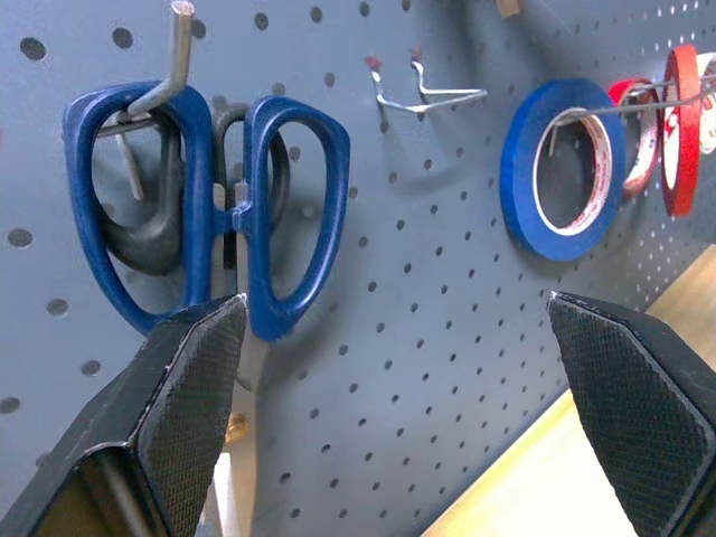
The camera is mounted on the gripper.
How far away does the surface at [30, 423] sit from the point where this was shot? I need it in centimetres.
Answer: 15.8
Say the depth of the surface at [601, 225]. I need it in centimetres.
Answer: 32.5
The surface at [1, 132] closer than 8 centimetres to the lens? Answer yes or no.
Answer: No
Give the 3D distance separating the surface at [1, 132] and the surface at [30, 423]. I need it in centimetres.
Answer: 10.2
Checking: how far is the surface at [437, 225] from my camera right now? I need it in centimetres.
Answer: 24.8
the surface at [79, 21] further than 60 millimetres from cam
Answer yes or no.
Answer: Yes
